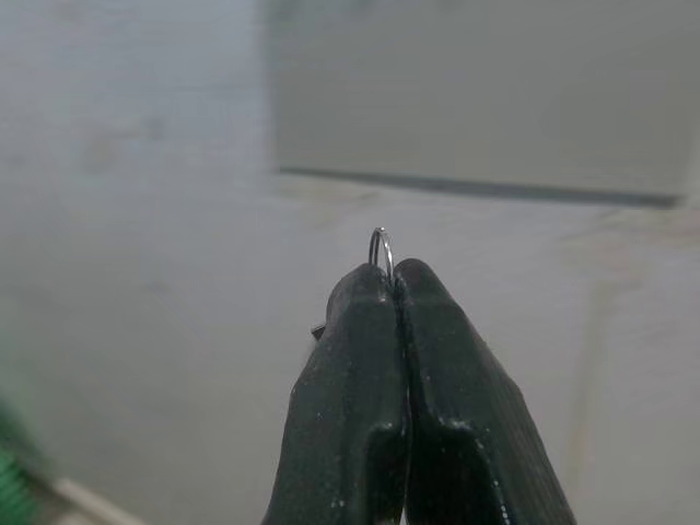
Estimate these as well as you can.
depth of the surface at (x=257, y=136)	37.0 cm
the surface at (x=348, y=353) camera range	6.5 cm
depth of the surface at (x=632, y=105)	25.0 cm
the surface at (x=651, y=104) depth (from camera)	24.6 cm
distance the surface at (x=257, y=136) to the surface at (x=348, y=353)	33.6 cm
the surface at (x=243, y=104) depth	36.5 cm
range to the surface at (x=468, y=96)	28.5 cm
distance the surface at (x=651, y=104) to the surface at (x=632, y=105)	0.9 cm
